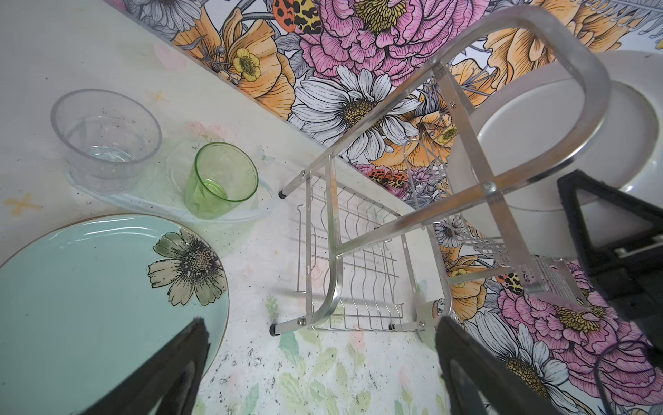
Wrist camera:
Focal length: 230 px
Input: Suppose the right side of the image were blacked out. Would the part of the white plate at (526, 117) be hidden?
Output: yes
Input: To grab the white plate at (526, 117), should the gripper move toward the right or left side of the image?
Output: right
